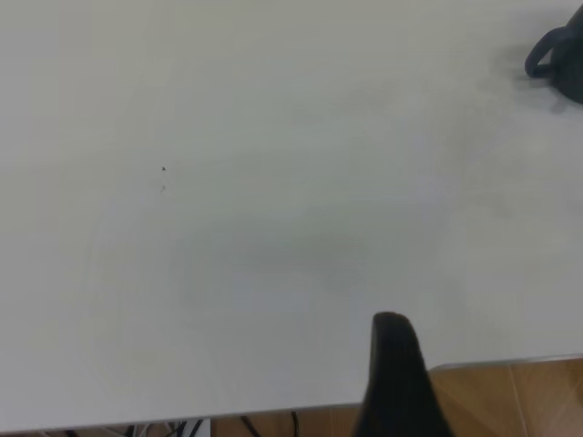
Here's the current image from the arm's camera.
distance from camera to the wooden floor at pixel (511,397): 1393 millimetres
more remote of the spot at (54,312) and the spot at (491,396): the spot at (491,396)
the cup at pixel (560,60) range from camera: 556 millimetres
the spot at (335,94) depth value: 586 millimetres
the spot at (548,283) camera distance: 495 millimetres
depth at the spot at (520,68): 598 millimetres
depth to the spot at (309,177): 543 millimetres
